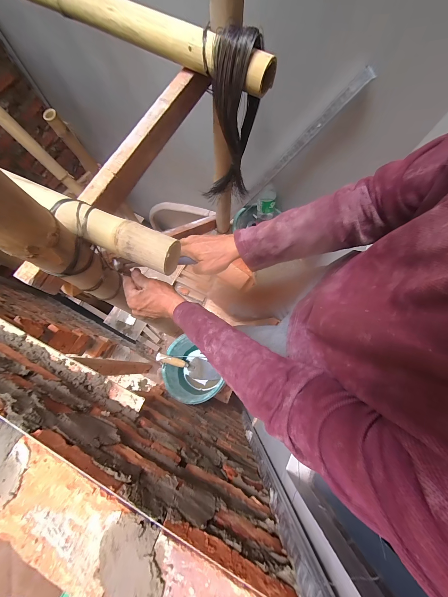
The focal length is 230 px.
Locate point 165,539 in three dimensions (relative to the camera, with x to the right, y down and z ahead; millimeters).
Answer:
(-68, 280, 266)

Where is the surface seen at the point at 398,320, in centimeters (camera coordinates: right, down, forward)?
(17.0, 2.2, 22.2)

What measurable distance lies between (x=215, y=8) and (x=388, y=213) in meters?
0.487

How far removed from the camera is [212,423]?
77.4 cm

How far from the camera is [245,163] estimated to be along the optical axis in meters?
0.901

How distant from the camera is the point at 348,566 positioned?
0.893ft

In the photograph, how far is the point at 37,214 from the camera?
0.266m

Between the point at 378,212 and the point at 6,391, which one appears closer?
the point at 378,212

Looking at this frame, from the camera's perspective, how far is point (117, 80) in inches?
36.93

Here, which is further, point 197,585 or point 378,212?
point 378,212

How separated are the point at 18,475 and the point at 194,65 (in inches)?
29.71

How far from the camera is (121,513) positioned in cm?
27.4

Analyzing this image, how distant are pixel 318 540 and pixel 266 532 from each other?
82 mm

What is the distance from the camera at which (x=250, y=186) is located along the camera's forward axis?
1004mm

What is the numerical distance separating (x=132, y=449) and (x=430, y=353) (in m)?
0.454

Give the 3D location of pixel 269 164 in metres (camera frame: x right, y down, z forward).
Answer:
(0.183, -0.540, 0.922)

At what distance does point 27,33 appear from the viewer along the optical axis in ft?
2.743

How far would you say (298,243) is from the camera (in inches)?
15.09

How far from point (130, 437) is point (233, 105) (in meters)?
0.724

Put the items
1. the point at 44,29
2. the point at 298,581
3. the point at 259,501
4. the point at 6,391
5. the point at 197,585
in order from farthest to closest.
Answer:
the point at 44,29 > the point at 259,501 > the point at 6,391 > the point at 298,581 > the point at 197,585

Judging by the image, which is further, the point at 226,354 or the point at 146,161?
the point at 146,161

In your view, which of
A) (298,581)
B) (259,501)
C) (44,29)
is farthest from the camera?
(44,29)

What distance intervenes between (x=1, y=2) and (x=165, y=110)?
919 millimetres
